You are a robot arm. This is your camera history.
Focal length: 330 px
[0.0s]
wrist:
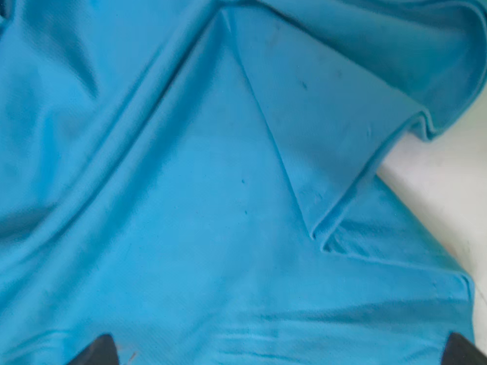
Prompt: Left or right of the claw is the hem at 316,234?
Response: right

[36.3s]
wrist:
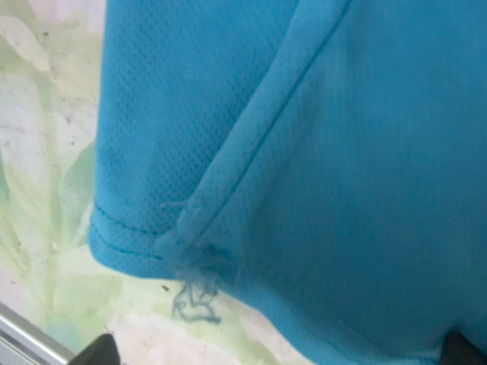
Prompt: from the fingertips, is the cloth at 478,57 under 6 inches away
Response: Yes

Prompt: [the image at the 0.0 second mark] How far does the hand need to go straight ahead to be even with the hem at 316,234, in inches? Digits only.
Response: 3.0

